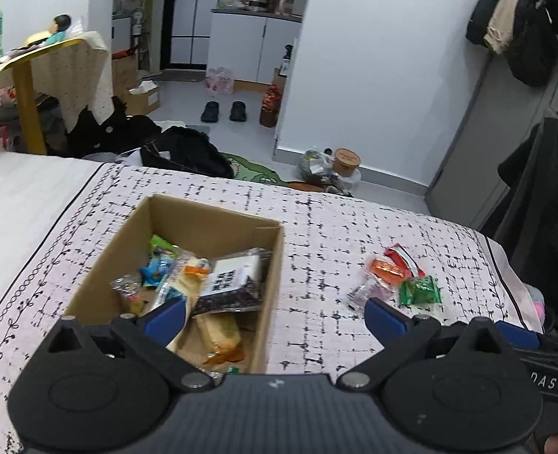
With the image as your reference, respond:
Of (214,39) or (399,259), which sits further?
(214,39)

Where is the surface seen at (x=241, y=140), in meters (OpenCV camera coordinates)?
(-0.218, -0.507, 1.537)

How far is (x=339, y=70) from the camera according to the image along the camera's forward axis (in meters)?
1.09

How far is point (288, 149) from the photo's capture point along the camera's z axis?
138.6 centimetres

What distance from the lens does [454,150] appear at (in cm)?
121.9

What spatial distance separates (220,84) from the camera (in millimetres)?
2063

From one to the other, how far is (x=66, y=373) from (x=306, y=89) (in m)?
1.33

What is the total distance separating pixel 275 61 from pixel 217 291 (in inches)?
94.76

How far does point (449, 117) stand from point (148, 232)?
1.47 m

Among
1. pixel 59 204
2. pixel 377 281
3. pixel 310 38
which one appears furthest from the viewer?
pixel 310 38

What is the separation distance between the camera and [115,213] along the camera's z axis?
37.2 centimetres

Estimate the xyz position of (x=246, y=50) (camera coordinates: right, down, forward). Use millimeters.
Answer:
(-282, -1554, 2041)

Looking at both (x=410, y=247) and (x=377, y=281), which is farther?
(x=410, y=247)

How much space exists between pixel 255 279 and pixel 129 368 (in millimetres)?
185

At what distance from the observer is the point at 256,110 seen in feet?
6.21

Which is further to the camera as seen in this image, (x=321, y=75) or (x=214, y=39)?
(x=214, y=39)

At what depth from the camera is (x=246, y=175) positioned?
4.230ft

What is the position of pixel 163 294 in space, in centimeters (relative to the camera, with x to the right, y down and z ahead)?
(-11.3, 6.6, 24.5)

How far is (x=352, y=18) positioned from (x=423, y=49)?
14.10 inches

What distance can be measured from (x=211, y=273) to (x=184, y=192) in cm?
20.9

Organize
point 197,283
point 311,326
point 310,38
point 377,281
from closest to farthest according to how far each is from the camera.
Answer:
point 197,283, point 311,326, point 377,281, point 310,38

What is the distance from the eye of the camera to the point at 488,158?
944mm

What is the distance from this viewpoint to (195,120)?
166.4 centimetres
